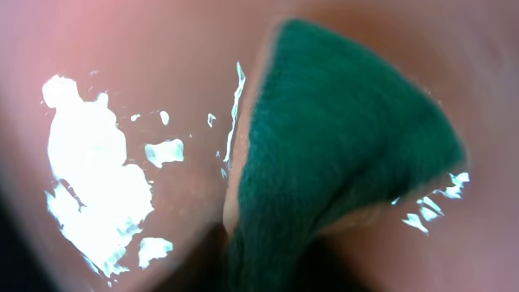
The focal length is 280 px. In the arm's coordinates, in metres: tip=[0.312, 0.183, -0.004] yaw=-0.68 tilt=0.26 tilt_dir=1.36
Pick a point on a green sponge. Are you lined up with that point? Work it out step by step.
Green sponge: pixel (353, 139)
Spot straight below the gripper: (260, 236)
Gap right in the image ≈ 0.029 m
Gap up in the image ≈ 0.034 m
Image right, in the arm's axes = (cos(yaw), sin(yaw)) = (cos(-0.68), sin(-0.68)) = (0.778, -0.629)
Image up, in the arm's axes = (-sin(yaw), cos(yaw)) = (0.629, 0.778)
Move = gap right × image right + gap up × image up = 0.029 × (0.778, -0.629) + 0.034 × (0.629, 0.778) = (0.044, 0.008) m
New position = tip + move = (0.312, 0.183) + (0.044, 0.008) = (0.356, 0.191) m
Distance to move = √(0.044² + 0.008²) = 0.045 m
Lined up (within 0.02 m)? 0.045 ≥ 0.02, so no
